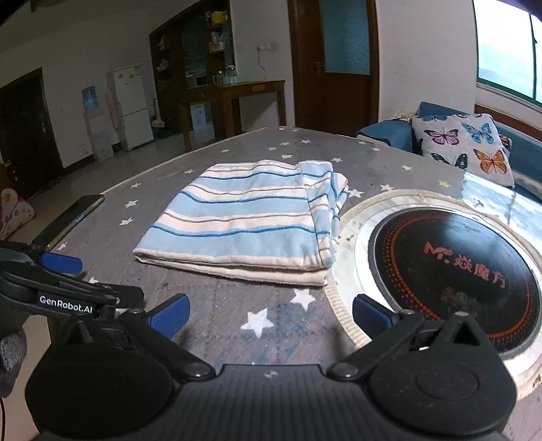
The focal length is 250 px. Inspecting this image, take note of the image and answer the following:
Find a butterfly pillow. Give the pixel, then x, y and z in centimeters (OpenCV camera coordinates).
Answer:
[467,146], at (109.9, -49.6, 102.0)

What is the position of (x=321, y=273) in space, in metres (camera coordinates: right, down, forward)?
(0.038, 0.029, 0.188)

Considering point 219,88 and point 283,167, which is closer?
point 283,167

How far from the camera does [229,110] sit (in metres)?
1.856

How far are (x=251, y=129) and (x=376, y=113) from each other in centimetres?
152.0

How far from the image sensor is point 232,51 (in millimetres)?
2305

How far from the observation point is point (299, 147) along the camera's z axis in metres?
0.535

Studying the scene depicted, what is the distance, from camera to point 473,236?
9.61 inches

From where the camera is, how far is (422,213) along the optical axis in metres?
0.292

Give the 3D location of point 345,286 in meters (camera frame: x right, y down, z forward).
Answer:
(0.061, 0.042, 0.197)

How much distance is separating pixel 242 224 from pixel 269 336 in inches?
4.42

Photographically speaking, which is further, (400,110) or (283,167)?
(400,110)

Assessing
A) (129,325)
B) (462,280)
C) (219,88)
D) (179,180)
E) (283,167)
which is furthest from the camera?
(219,88)

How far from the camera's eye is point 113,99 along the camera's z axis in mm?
3041

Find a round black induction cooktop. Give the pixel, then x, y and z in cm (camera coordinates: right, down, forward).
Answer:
(451,275), at (17.6, 3.9, 19.9)

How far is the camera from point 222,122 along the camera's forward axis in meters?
3.070

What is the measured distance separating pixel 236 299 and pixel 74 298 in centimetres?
12.0

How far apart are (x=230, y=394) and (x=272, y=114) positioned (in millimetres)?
2712

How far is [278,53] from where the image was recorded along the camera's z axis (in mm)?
1993
